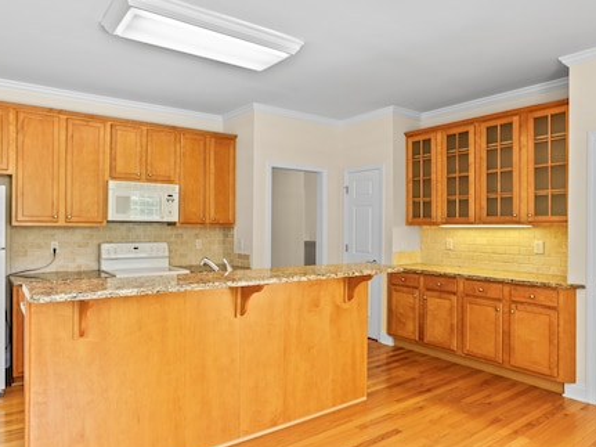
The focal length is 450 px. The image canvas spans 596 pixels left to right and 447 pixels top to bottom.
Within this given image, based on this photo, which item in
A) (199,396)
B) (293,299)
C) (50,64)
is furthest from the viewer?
(50,64)

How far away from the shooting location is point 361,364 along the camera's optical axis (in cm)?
339

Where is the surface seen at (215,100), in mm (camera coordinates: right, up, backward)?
(-880, 1281, -4697)

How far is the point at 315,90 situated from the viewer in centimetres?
446

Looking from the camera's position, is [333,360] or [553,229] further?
[553,229]

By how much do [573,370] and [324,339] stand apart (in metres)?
2.09

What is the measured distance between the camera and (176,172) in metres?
4.67

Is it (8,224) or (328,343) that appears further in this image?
(8,224)

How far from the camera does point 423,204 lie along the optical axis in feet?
16.8

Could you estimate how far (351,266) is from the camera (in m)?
3.28

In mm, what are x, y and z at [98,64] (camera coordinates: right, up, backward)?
(-1626, 1292, -3571)

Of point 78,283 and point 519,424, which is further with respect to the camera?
point 519,424

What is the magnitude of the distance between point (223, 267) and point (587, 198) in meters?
3.46

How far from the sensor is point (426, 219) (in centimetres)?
505

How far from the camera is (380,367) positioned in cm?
432

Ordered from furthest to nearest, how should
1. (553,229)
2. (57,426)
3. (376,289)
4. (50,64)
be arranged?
1. (376,289)
2. (553,229)
3. (50,64)
4. (57,426)

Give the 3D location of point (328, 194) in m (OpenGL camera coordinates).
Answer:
(0.36, 0.35, -5.61)

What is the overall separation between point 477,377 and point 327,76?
3023mm

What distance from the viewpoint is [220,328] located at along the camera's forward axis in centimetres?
257

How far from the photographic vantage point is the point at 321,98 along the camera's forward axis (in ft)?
15.5

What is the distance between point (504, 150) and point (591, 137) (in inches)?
33.2

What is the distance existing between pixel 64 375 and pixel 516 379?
3766 mm

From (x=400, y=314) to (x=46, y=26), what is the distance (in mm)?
4164
